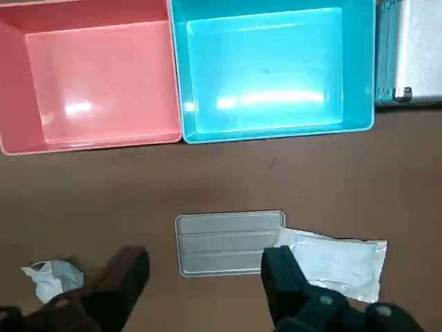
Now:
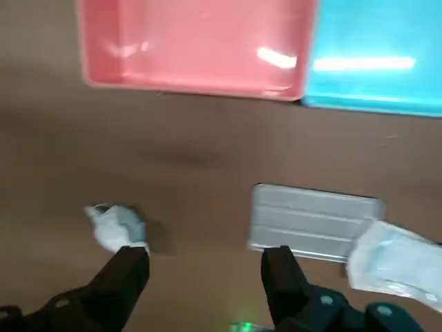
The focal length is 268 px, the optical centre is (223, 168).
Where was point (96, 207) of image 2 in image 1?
[33, 266]
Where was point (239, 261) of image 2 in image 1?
[177, 291]
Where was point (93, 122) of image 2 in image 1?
[21, 186]
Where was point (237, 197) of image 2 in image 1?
[161, 231]
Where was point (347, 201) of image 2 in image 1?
[255, 217]
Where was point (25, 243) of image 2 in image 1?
out of view
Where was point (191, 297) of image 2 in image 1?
out of view
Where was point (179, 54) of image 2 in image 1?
[88, 118]
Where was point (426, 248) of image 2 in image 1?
[328, 244]
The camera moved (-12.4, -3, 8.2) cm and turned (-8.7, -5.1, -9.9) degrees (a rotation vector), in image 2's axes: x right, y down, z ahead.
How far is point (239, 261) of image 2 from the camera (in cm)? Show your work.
Match in image 1: (177, 291)
Lens distortion: small
Corrected for the turn = (177, 291) rotated by (8.7, 5.1, 9.9) degrees = (187, 237)
Disparity in x = 187 - 239 = -52 px
Pixels from centre = 187 - 223 = -36 px
Depth = (focal length · move right - pixels from centre · move ahead) / disparity = (268 · (-12.4) - (-36) · 8.2) / (-52) = (-3323.2 - (-295.2)) / (-52) = -3028 / (-52) = 58.2 cm
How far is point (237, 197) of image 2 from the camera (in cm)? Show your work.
Match in image 1: (161, 231)
Lens distortion: small
Corrected for the turn = (161, 231) rotated by (8.7, 5.1, 9.9) degrees = (181, 180)
Disparity in x = 181 - 237 = -56 px
Pixels from centre = 181 - 223 = -42 px
Depth = (focal length · move right - pixels from centre · move ahead) / disparity = (268 · (-12.4) - (-42) · 8.2) / (-56) = (-3323.2 - (-344.4)) / (-56) = -2978.8 / (-56) = 53.2 cm
